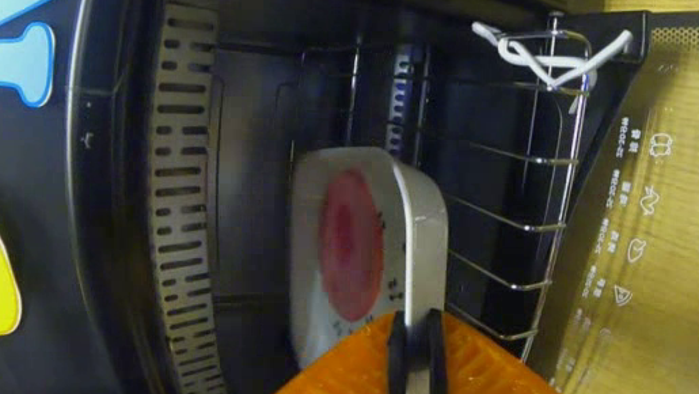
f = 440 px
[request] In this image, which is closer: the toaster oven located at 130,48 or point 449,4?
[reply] Of the toaster oven located at 130,48 and point 449,4, the shallower in depth is the toaster oven located at 130,48.
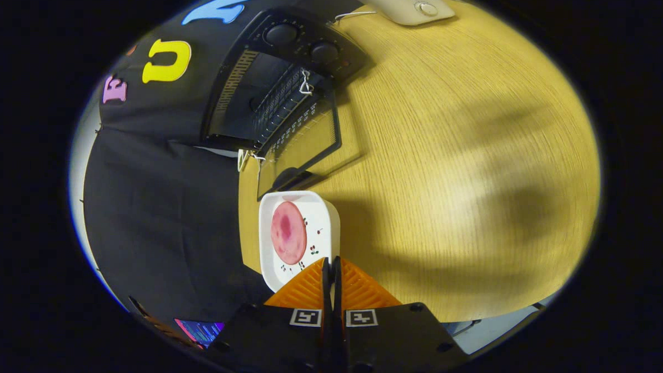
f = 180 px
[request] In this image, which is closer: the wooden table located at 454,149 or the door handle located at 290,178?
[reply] Of the wooden table located at 454,149 and the door handle located at 290,178, the shallower in depth is the wooden table.
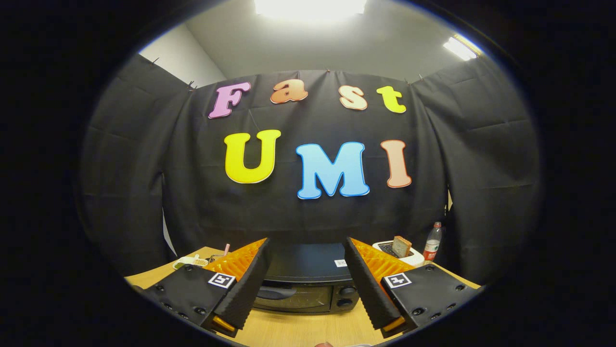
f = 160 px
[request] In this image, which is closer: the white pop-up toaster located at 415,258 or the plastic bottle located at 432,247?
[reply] Of the white pop-up toaster located at 415,258 and the plastic bottle located at 432,247, the shallower in depth is the white pop-up toaster.
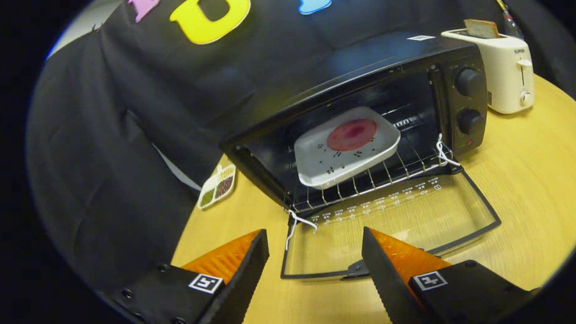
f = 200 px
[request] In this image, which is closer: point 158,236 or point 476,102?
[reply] Of point 158,236 and point 476,102, the shallower in depth is point 476,102.
